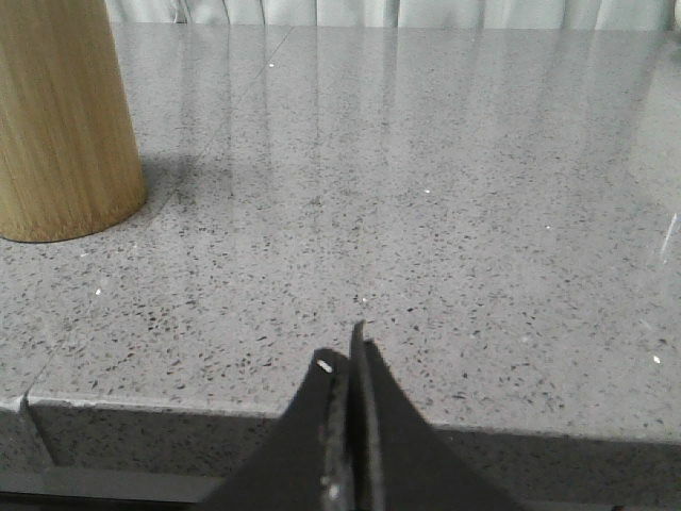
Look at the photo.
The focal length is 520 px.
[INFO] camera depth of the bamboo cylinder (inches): 9.3
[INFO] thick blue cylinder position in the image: Not in the image.
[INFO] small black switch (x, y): Not in the image.
